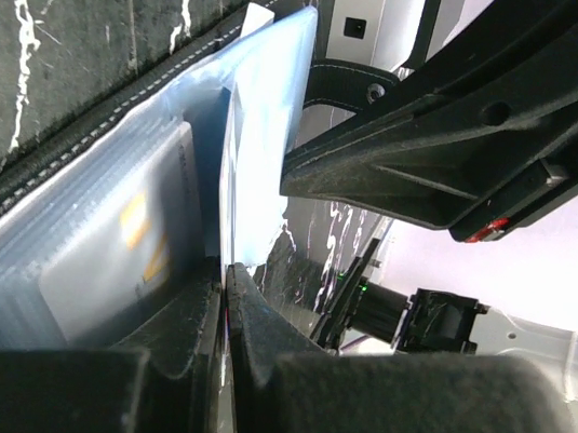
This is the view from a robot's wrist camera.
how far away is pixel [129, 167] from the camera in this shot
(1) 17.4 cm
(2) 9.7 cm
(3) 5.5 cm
2
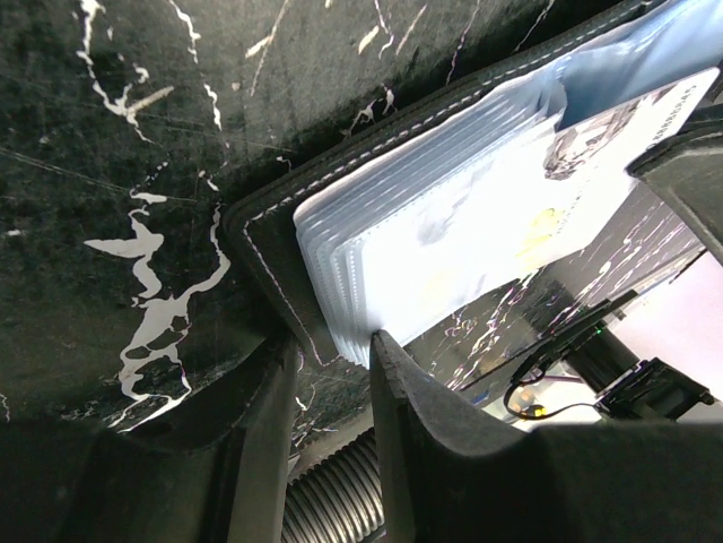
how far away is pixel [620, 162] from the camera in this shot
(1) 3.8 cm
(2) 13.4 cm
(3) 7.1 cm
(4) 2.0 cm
2
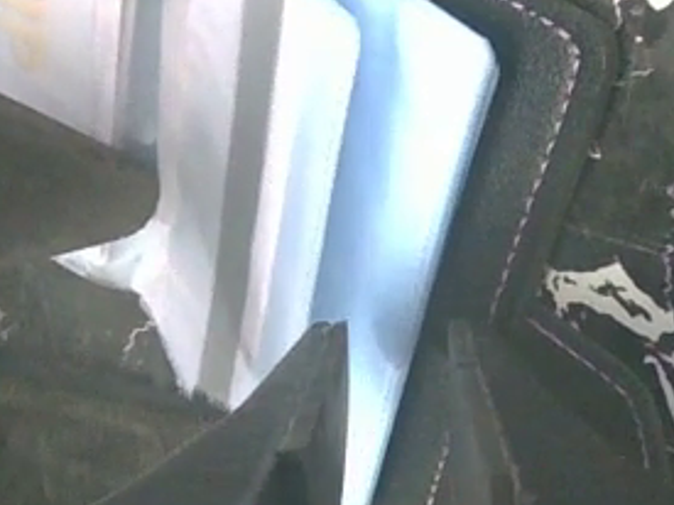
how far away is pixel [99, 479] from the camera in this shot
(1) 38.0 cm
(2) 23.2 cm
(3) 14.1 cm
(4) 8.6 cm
3
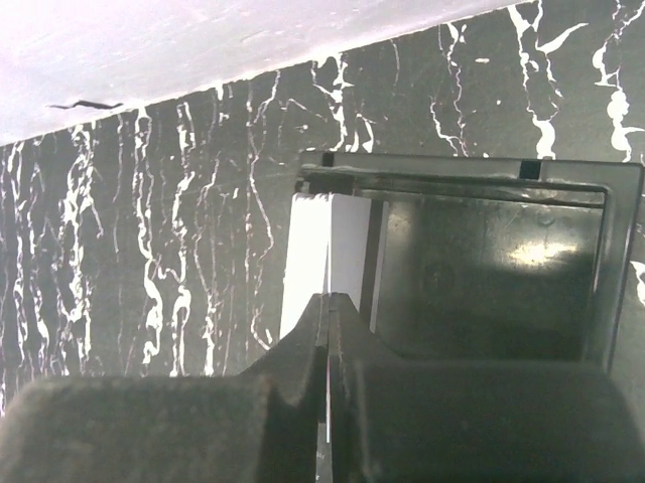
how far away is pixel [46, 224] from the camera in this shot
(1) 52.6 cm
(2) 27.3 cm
1
